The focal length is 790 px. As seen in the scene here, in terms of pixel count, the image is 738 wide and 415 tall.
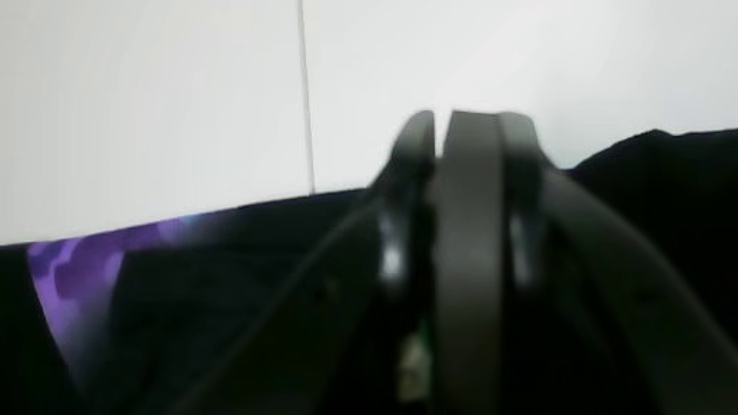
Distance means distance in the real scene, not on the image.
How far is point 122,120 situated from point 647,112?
0.187 m

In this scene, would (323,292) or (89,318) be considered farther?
(89,318)

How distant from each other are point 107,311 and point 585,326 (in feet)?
0.725

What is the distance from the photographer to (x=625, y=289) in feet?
0.269

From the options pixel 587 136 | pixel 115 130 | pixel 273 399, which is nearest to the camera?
pixel 273 399

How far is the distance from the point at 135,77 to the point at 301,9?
0.070 metres

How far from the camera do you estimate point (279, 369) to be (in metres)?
0.077

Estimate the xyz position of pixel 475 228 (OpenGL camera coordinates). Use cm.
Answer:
(1.3, -0.3, -9.5)

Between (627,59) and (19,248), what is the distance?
0.227 meters

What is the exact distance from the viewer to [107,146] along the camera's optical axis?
29.9cm

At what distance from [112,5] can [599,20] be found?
0.188 meters

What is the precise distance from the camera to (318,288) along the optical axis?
0.089 meters

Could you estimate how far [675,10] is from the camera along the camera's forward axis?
0.675 feet

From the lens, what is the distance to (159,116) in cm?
28.9

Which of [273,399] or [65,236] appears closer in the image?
[273,399]

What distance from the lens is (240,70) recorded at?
27.6 centimetres

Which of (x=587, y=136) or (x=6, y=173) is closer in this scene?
(x=587, y=136)

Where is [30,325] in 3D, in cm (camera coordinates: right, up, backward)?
(-11.7, -4.2, -29.5)

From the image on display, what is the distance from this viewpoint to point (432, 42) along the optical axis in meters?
0.241

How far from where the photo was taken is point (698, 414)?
0.212 feet

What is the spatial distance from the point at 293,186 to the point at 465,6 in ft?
0.253

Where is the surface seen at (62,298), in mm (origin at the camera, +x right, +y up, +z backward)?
(-105, -32, -290)

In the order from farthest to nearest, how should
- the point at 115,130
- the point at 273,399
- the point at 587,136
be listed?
the point at 115,130 → the point at 587,136 → the point at 273,399
